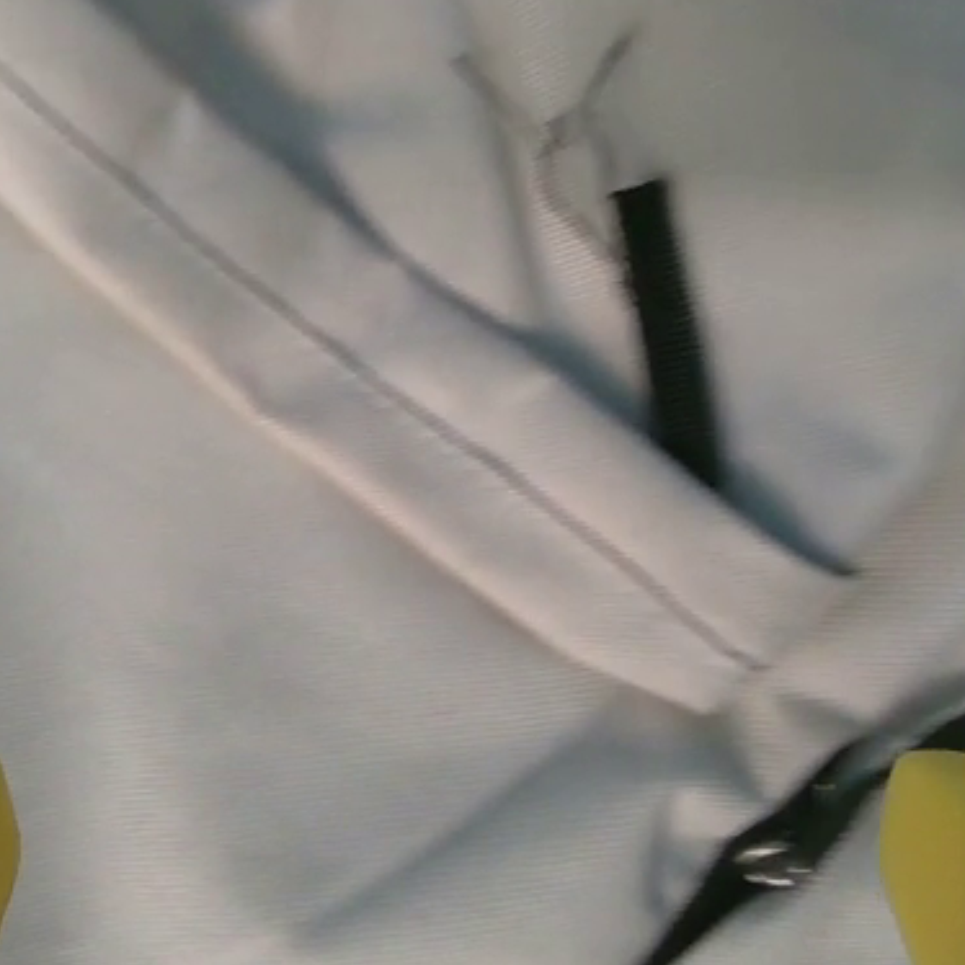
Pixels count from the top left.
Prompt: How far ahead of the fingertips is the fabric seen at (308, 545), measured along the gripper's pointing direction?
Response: Approximately 0.086 m.

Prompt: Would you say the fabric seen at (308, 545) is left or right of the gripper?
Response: For the fabric seen at (308, 545), it's left.

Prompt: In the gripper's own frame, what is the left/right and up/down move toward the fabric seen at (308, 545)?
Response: You'd move 0.024 m to the left and 0.028 m down.

